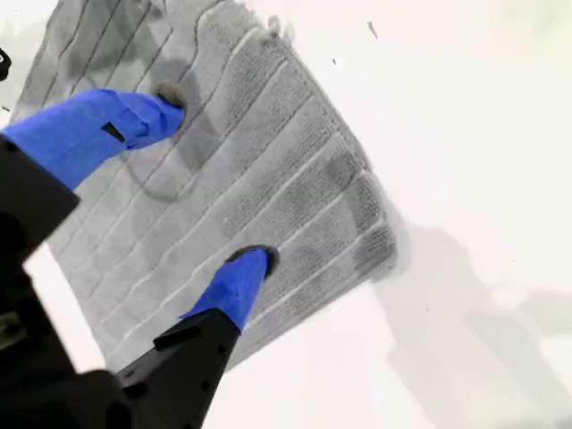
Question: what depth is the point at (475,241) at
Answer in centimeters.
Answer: 16.7

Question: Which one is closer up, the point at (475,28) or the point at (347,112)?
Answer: point at (475,28)

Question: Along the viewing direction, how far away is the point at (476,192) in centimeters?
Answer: 16.2

